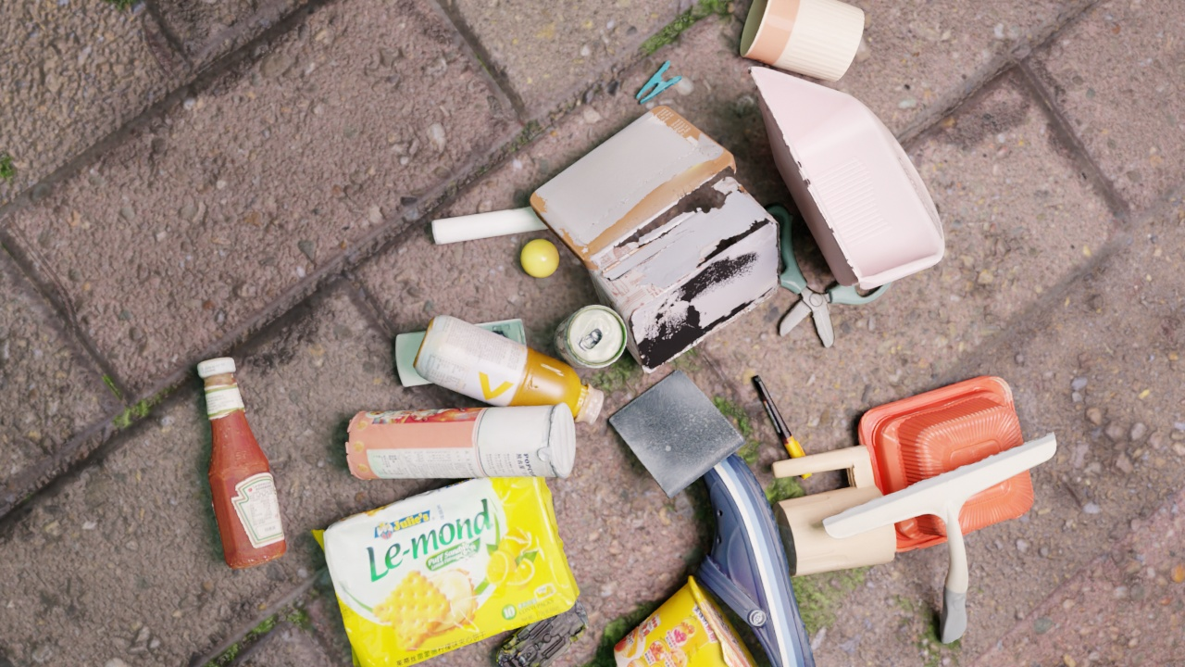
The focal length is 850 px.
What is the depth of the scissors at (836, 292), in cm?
93.1
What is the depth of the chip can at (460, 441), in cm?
82.2
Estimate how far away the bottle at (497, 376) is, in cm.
84.8
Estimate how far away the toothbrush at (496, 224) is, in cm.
89.4
